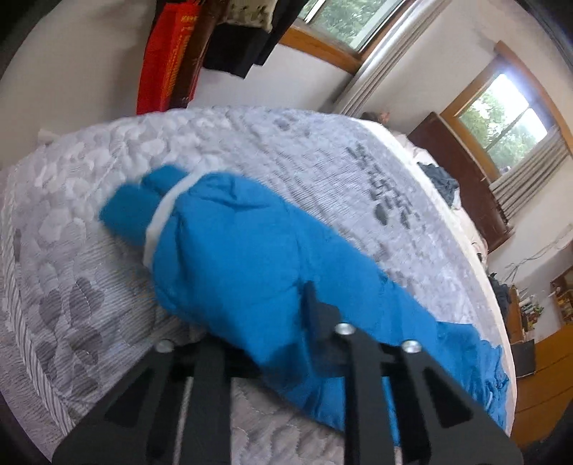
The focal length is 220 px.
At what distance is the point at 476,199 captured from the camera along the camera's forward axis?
5.948 feet

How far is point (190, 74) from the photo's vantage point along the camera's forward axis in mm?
527

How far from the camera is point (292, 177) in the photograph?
0.22m

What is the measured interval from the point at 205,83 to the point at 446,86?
8.275 feet

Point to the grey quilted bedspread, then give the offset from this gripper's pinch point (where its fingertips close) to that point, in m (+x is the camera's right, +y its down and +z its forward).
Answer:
(322, 150), offset (0.047, -0.150, 0.152)

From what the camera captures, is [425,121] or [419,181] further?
[425,121]

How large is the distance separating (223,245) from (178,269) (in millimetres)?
22

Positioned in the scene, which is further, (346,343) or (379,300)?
(379,300)

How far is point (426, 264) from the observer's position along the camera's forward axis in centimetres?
30.1

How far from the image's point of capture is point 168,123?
163mm

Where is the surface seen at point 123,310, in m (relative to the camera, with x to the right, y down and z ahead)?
(-0.090, 0.041, 0.090)

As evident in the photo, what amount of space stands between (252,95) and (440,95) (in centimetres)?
219.1

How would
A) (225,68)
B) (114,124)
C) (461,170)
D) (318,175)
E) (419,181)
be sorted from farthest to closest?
(461,170) > (225,68) > (419,181) > (318,175) > (114,124)

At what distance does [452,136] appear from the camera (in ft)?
5.80

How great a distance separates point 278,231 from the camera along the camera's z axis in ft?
0.36

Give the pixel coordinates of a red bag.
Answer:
(168, 57)

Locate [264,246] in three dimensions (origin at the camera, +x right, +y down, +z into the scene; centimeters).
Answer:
(-1.1, 0.5, 10.2)

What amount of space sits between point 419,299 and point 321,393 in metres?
0.21

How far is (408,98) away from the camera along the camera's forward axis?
1.93 metres
